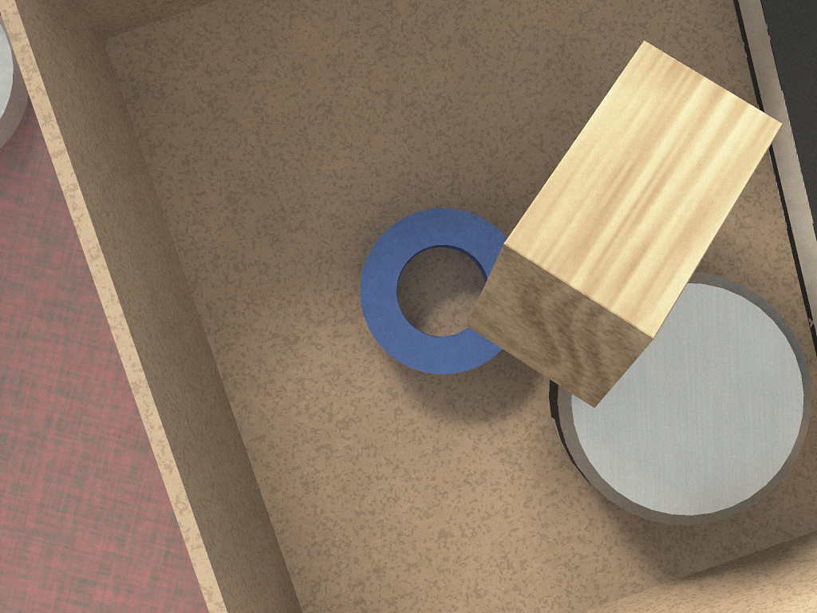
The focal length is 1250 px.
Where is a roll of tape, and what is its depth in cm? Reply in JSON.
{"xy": [388, 271], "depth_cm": 42.9}
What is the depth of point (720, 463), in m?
0.413
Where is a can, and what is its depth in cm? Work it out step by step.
Location: (696, 411)
Edge pixels: (592, 485), (794, 336)
Size in the image = √((794 − 592)² + (485 − 336)²) = 251 px
Real size ≈ 8.4 cm
Depth = focal length × real size / size in the image = 1250 × 8.4 / 251 = 41.8 cm
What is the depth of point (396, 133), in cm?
44.8
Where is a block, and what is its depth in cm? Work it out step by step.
Location: (621, 224)
Edge pixels: (532, 367), (708, 79)
Size in the image = √((708 − 532)² + (367 − 79)²) = 338 px
Real size ≈ 10.3 cm
Depth = focal length × real size / size in the image = 1250 × 10.3 / 338 = 38.1 cm
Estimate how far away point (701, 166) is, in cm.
36.0
